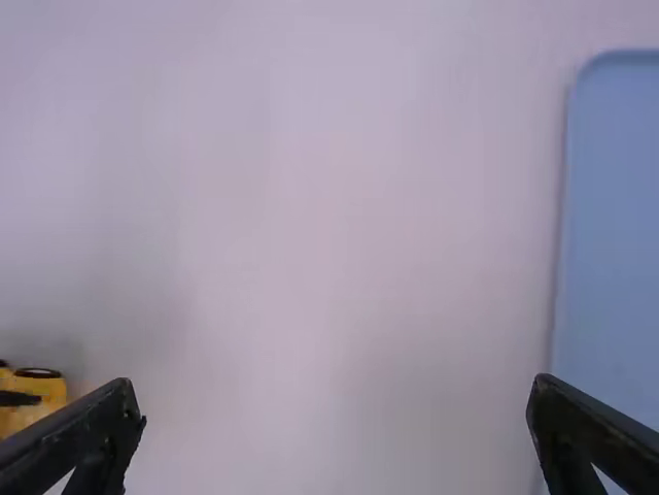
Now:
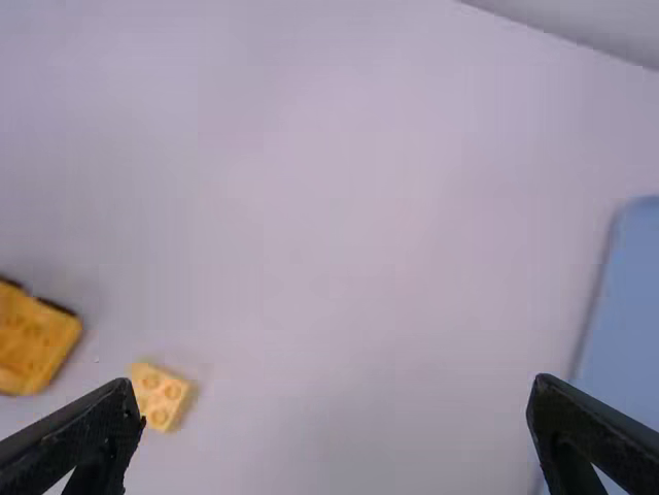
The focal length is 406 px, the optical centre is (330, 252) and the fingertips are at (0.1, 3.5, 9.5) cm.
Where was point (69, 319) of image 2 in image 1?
[52, 380]
